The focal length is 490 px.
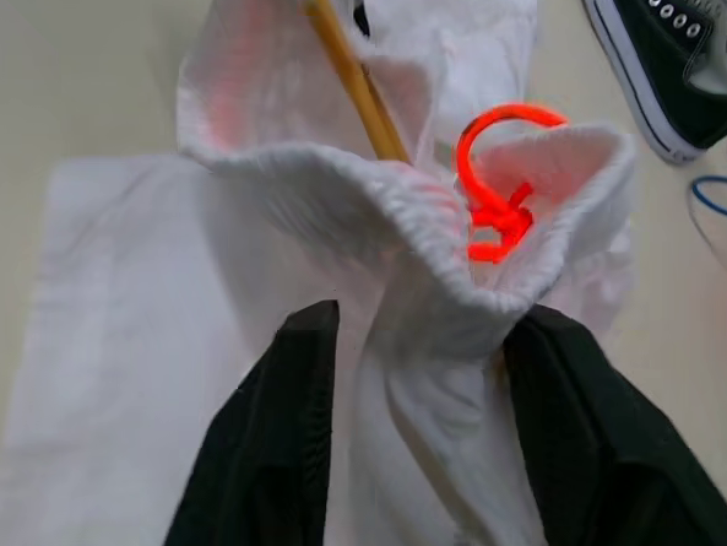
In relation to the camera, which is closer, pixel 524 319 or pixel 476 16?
pixel 524 319

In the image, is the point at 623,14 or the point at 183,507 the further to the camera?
the point at 623,14

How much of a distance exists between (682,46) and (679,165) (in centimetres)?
11.2

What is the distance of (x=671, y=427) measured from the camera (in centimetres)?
6.2

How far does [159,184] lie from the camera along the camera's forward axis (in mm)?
204

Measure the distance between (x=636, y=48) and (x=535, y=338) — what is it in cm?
50.9

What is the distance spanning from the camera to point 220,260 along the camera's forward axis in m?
0.194

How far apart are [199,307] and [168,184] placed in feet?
0.184

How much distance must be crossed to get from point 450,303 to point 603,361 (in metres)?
0.024

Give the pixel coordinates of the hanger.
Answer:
[352, 75]

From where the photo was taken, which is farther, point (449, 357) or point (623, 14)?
point (623, 14)

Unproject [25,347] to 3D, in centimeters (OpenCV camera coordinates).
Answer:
(-11.9, 2.6, 17.1)

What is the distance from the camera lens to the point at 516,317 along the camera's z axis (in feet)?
0.245

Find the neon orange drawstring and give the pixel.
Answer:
[492,210]

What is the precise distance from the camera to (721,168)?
1.632ft

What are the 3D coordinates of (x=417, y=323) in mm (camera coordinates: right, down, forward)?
(9, 8, 79)

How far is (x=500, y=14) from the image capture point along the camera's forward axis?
322 mm

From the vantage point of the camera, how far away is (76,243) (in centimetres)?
19.5

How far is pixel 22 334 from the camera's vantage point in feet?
0.564
